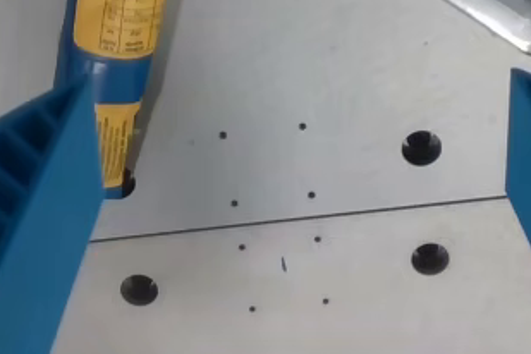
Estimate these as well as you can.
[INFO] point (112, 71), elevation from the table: 1 inch
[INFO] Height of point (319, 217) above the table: 0 inches
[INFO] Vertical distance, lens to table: 16 inches
